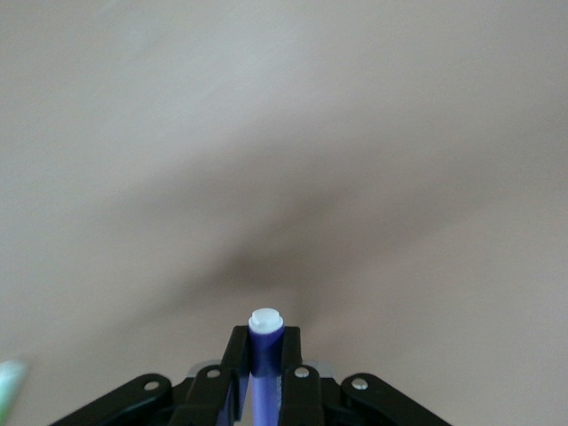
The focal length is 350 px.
Of the spot at pixel column 64, row 343 and the spot at pixel column 88, row 131, the one in front from the camera's view is the spot at pixel column 88, row 131.
The spot at pixel column 281, row 98 sits 0.218 m from the camera.
Between the spot at pixel column 291, row 27 and the spot at pixel column 381, row 17, the distance is 0.057 m.
